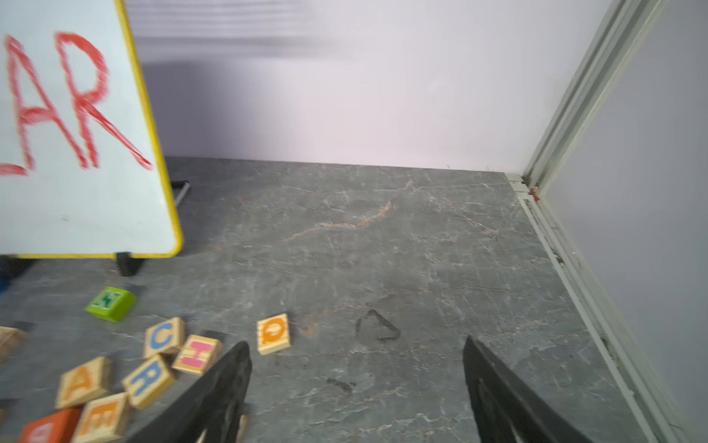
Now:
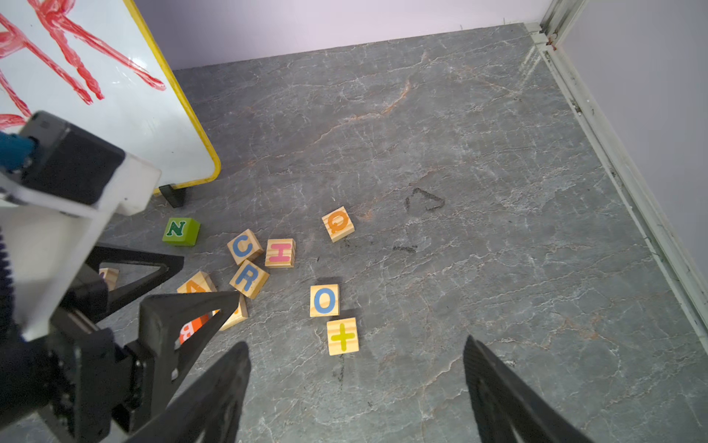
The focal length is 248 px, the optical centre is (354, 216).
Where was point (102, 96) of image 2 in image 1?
[97, 166]
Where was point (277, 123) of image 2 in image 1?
[258, 216]
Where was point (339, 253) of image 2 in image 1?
[263, 370]
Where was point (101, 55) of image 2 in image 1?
[109, 136]
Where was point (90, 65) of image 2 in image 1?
[98, 141]
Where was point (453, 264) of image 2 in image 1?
[393, 421]
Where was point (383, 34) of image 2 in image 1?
[377, 161]
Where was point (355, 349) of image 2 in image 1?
out of view
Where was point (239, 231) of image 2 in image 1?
[169, 317]
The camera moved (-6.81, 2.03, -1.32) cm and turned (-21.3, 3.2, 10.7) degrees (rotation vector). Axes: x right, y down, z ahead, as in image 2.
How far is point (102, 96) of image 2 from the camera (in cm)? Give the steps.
In image 1: (97, 166)
Lens distortion: small, but non-square pixels can throw off triangulation
Estimated depth ≈ 25.4 cm
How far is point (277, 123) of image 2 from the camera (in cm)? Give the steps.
In image 1: (258, 216)
Lens distortion: small
Without the rotation = (258, 216) rotated by (21.3, -3.2, -10.7) degrees = (228, 140)
Parallax in x = 228 − 277 = -49 px
Pixels from centre = 228 − 354 = -126 px
Depth = (focal length × move right − pixels from centre × move ahead) / parallax = (248 × (-6.81) − (-126) × (-1.32)) / (-49) = (-1688.88 − 166.32) / (-49) = -1855.2 / (-49) = 37.9 cm
